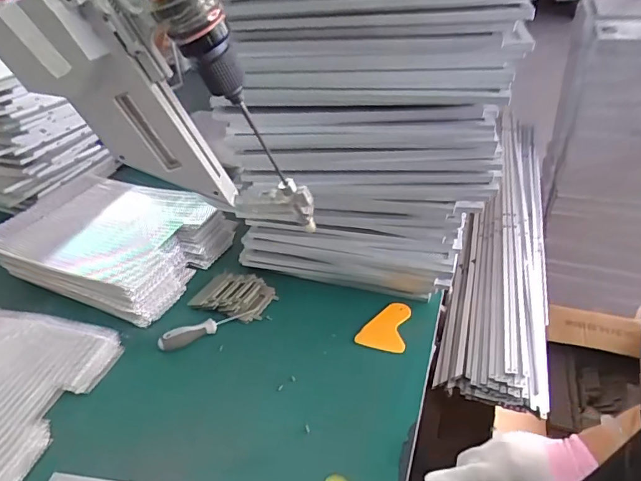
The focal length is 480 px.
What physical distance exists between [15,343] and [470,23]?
2.449 feet

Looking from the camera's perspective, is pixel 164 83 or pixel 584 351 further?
pixel 584 351

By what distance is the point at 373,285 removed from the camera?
0.785 m

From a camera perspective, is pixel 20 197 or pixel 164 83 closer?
pixel 164 83

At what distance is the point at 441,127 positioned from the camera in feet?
1.932

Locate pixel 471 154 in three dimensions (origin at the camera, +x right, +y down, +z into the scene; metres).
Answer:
(0.190, -0.108, 0.611)

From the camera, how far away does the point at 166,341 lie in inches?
27.53

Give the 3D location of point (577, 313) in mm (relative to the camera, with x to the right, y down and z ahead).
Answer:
(628, 180, 1207)

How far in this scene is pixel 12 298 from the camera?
1152 millimetres

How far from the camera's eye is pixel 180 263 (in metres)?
0.865

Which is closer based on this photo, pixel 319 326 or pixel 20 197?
pixel 319 326

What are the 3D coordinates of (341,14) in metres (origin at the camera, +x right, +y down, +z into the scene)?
(0.022, -0.242, 0.513)

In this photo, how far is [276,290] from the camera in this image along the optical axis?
0.806m

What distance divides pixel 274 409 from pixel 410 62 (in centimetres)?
46.7

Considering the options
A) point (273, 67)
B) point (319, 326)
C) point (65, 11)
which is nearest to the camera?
point (65, 11)

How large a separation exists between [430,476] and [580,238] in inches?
49.99

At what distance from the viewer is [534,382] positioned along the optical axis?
80.0 centimetres

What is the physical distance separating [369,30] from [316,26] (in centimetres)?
6.0

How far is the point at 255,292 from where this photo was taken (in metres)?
0.774

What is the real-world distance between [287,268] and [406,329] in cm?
22.2

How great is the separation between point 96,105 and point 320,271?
1.702 ft

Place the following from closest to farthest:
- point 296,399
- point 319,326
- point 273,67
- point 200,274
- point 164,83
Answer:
1. point 164,83
2. point 273,67
3. point 296,399
4. point 319,326
5. point 200,274

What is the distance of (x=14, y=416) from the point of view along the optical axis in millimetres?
602
